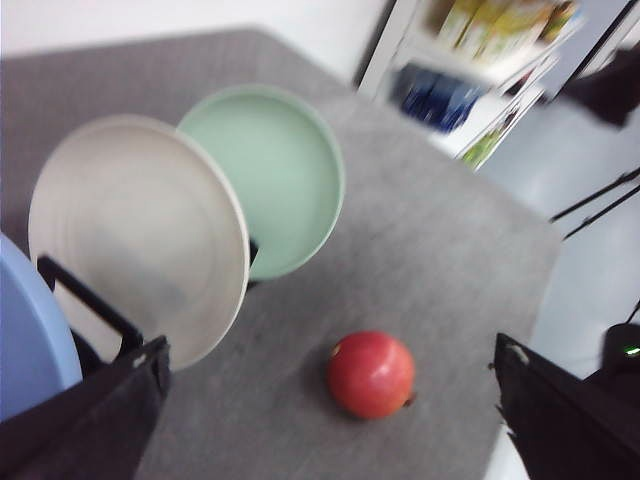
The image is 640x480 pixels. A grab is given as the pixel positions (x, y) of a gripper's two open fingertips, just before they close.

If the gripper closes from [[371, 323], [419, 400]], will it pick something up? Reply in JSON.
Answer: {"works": false, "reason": "slips"}

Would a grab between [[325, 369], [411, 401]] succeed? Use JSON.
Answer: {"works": true}

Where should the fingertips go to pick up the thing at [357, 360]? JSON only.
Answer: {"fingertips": [[326, 365], [412, 394]]}

